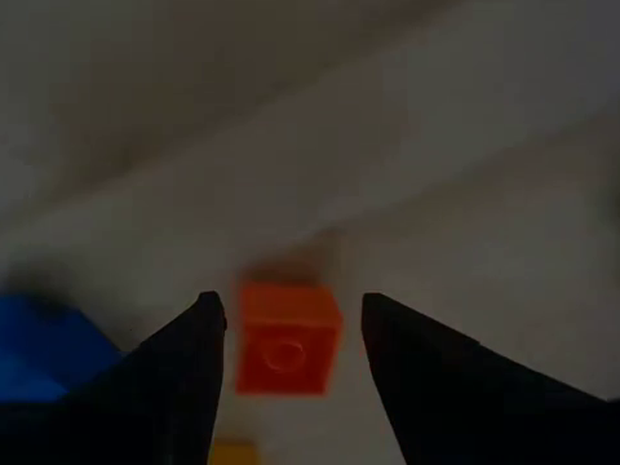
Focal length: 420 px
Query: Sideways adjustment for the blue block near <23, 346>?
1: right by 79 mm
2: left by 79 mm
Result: 2
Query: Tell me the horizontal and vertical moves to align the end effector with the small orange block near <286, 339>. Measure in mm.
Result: left by 2 mm; down by 17 mm
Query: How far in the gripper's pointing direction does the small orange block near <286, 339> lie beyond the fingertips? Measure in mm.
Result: 11 mm
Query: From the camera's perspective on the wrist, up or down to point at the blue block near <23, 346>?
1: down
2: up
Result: 1
